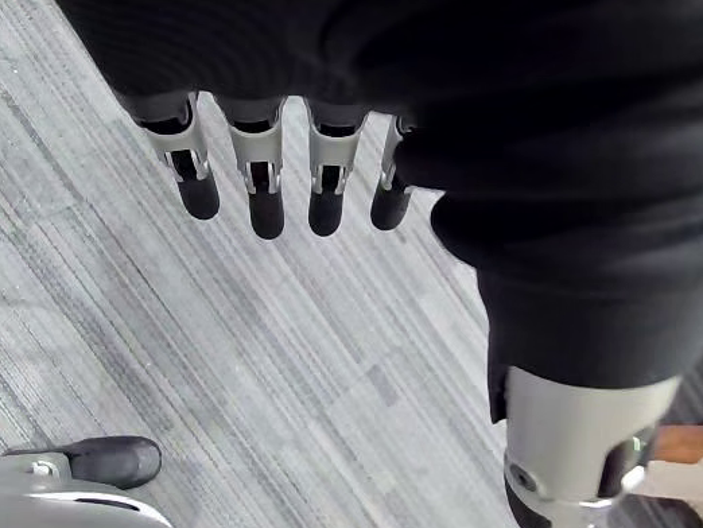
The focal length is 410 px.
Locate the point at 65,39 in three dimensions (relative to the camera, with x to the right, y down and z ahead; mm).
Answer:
(-410, -319, 595)

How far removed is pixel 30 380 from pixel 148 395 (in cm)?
13.4

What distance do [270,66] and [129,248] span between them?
0.565 meters

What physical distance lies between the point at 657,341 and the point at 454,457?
27.51 inches

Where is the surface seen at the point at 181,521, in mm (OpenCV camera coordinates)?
(-219, 331, 498)

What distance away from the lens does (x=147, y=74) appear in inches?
3.40

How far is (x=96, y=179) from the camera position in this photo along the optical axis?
56.6cm

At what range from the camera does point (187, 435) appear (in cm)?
52.4

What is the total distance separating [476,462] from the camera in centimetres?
68.6

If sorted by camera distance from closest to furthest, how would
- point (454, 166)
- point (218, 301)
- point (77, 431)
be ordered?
point (454, 166)
point (77, 431)
point (218, 301)

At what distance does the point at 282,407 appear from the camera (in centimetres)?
58.2

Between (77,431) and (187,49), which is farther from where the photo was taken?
(77,431)

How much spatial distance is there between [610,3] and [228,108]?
0.326 feet

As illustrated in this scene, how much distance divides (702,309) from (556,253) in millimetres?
22

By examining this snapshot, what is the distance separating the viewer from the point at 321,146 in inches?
5.67

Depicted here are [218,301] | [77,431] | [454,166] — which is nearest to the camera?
[454,166]

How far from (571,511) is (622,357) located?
0.043 m

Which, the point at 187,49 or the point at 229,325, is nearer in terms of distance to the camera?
the point at 187,49

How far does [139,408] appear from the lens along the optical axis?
0.511 meters

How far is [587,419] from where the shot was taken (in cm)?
7.3

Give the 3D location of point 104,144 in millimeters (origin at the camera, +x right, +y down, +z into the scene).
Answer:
(-350, -167, 581)

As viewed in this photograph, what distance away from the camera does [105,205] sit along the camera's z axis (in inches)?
22.10

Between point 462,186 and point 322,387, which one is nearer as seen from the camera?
point 462,186
